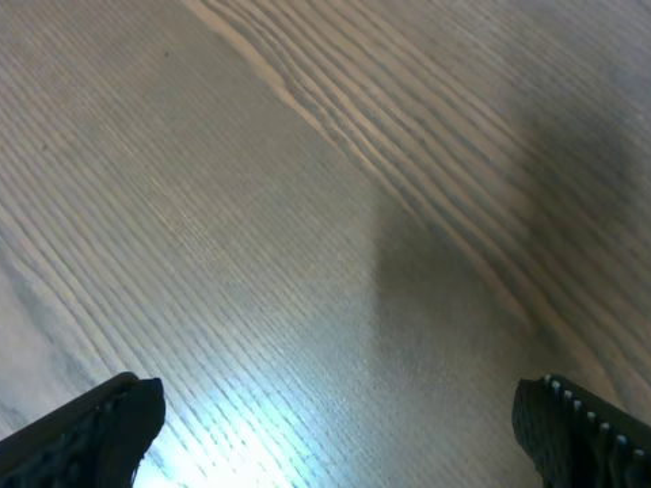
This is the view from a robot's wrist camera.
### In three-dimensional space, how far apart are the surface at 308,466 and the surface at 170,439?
7.6 centimetres.

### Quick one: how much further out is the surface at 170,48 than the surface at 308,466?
6.1 centimetres.

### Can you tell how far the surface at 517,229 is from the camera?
24.1 centimetres.

